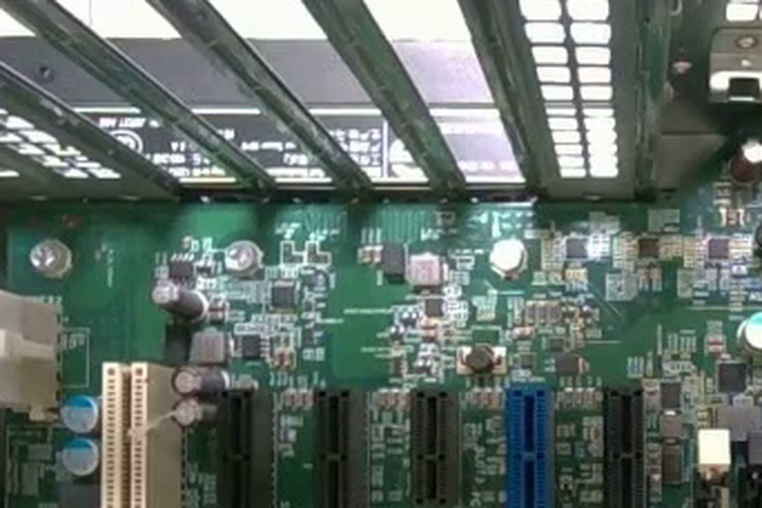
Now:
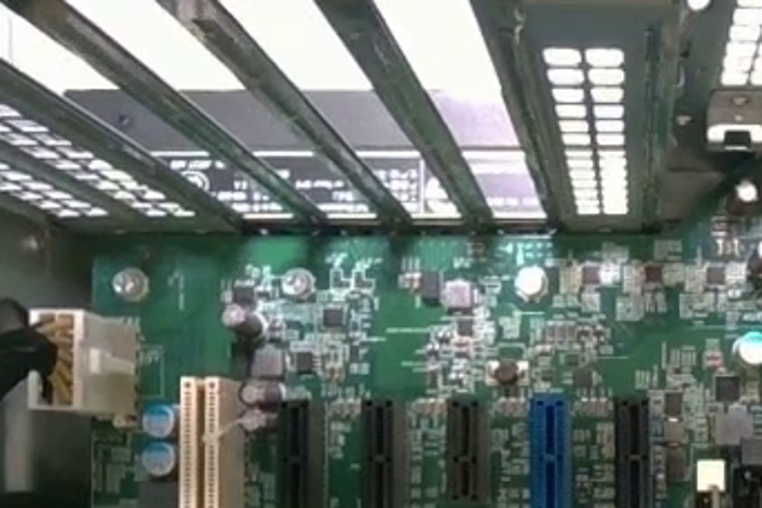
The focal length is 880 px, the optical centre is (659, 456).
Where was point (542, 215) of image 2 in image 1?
[520, 179]
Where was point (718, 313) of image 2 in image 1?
[721, 291]
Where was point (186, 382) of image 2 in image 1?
[109, 368]
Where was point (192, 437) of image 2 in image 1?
[116, 432]
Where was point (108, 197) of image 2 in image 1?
[22, 157]
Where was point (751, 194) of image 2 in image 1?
[759, 155]
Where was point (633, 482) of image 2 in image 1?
[625, 483]
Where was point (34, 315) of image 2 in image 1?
out of view
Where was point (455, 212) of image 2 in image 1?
[422, 177]
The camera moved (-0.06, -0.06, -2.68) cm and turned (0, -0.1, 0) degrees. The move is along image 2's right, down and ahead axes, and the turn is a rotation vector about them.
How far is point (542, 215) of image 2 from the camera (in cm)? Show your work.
Match in image 1: (520, 179)
Lens distortion: small
With the camera's turn undone = (520, 179) rotated by (0, 0.1, 0) degrees = (522, 179)
Parallax in y = 179 - 215 = -36 px
Pixels from centre = 179 - 456 = -277 px
Depth = (focal length * move down - pixels from centre * move ahead) / parallax = (880 * (-0.06) - (-277) * (-2.68)) / (-36) = (-52.8 - 742.36) / (-36) = -795.16 / (-36) = 22.1 cm
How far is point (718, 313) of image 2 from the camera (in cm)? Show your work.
Match in image 1: (721, 291)
Lens distortion: small
With the camera's turn undone = (721, 291) rotated by (0, 0.1, 0) degrees = (723, 291)
Parallax in y = 291 - 313 = -22 px
Pixels from centre = 291 - 456 = -165 px
Depth = (focal length * move down - pixels from centre * move ahead) / parallax = (880 * (-0.06) - (-165) * (-2.68)) / (-22) = (-52.8 - 442.2) / (-22) = -495 / (-22) = 22.5 cm
